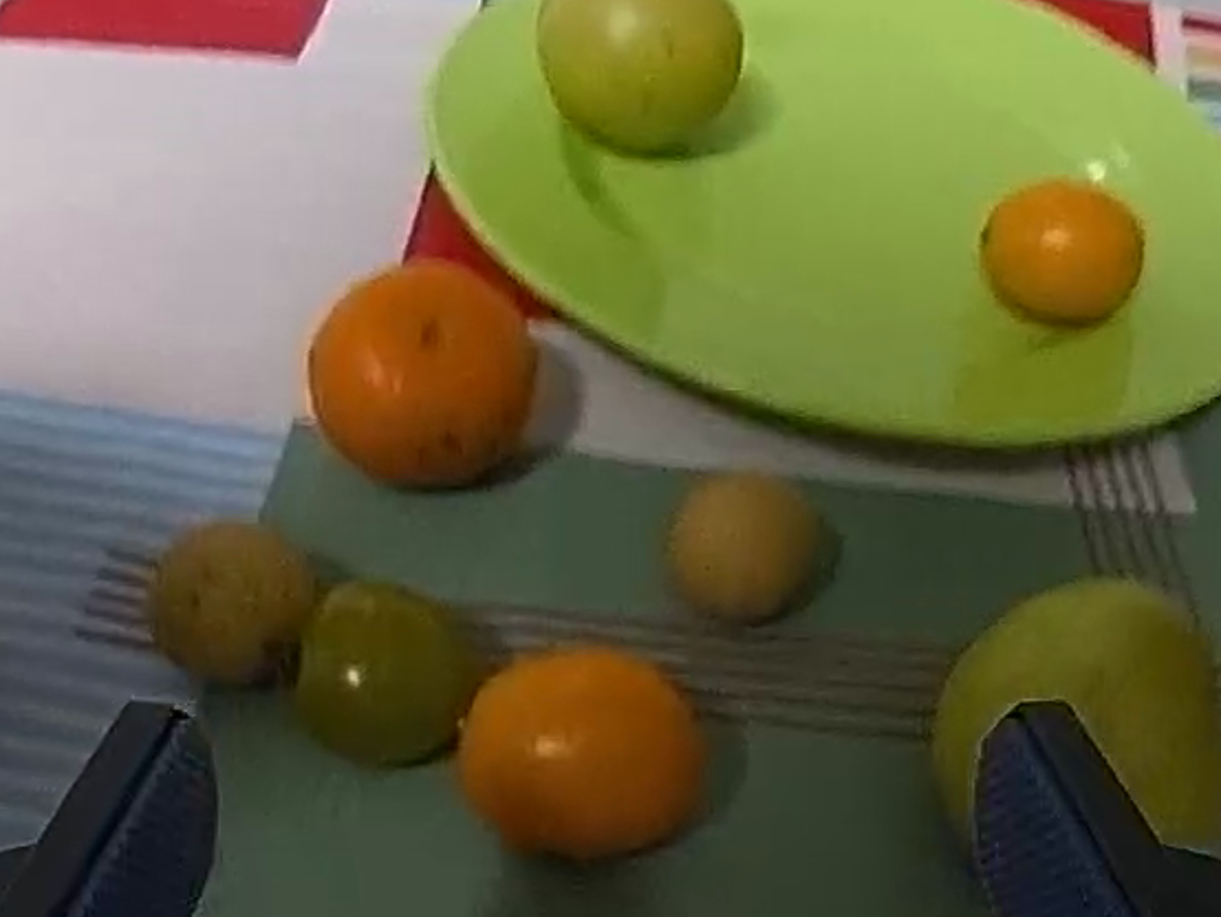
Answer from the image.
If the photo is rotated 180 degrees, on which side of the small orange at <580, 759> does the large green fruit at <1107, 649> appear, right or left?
left
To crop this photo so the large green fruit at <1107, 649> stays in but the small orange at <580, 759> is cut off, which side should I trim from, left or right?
left
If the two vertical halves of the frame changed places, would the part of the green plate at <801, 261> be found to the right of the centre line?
no
